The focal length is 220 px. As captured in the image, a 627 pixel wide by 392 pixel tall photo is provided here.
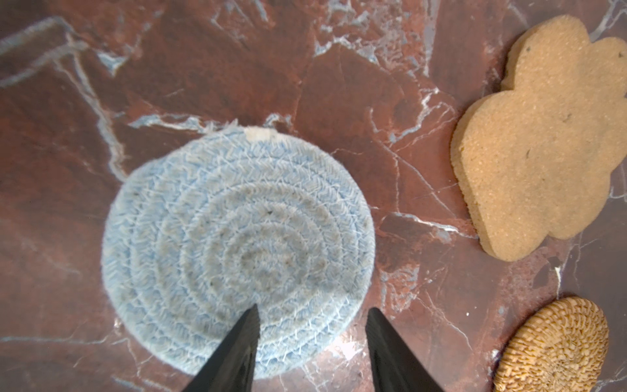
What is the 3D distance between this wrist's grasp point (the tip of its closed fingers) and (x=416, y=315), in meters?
0.068

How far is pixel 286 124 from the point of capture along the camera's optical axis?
3.63 inches

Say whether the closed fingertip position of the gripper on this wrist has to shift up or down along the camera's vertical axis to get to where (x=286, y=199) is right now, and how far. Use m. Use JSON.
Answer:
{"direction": "up", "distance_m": 0.049}

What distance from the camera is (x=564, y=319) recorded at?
149 mm

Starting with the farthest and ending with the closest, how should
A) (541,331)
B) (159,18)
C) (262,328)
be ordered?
1. (541,331)
2. (262,328)
3. (159,18)

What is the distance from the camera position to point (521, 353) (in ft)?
0.475

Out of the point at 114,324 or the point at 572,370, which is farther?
the point at 572,370

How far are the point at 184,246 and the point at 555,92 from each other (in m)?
0.192

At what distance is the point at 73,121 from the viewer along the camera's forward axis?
0.075m

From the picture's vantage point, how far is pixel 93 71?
2.94 inches

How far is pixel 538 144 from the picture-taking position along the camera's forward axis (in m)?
0.118

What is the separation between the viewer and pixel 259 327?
95mm

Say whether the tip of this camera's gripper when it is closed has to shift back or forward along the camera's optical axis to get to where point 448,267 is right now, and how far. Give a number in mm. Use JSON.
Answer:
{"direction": "forward", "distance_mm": 31}

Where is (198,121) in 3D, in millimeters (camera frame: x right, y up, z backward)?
(-44, 26, -84)

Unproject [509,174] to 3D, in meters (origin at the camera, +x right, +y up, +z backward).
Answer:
(0.104, 0.010, -0.116)

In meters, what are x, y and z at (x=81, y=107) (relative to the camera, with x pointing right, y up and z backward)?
(-0.079, 0.028, -0.075)

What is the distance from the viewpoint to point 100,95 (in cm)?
7.6

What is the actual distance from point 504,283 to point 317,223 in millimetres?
134

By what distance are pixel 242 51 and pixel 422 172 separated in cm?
9.6

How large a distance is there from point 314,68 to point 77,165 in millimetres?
94

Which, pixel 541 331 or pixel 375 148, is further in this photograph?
pixel 541 331

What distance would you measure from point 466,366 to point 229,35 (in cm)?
21.4

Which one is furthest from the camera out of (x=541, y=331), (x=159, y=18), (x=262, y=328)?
(x=541, y=331)

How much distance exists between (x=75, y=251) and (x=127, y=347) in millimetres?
42

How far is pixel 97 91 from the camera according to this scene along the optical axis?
0.076 metres

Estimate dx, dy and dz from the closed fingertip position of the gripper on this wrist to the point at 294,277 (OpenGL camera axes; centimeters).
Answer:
(-0.7, 1.8, -0.1)
